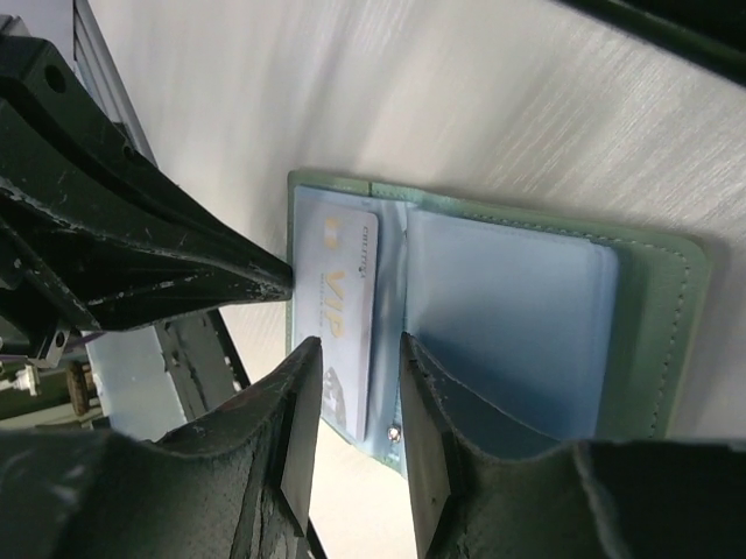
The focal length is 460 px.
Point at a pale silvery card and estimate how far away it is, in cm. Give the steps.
Pixel: (335, 238)
Endpoints: (330, 422), (336, 206)
Size in pixels = √((336 - 330)² + (422 - 206)²) = 216 px
Physical size ≈ 8.9 cm
Depth = focal length × physical size / size in pixels = 460 × 8.9 / 216 = 19.0 cm
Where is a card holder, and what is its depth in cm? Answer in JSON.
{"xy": [659, 270], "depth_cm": 9.4}
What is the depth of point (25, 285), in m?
0.170
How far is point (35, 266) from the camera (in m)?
0.147
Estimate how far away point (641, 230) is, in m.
0.096
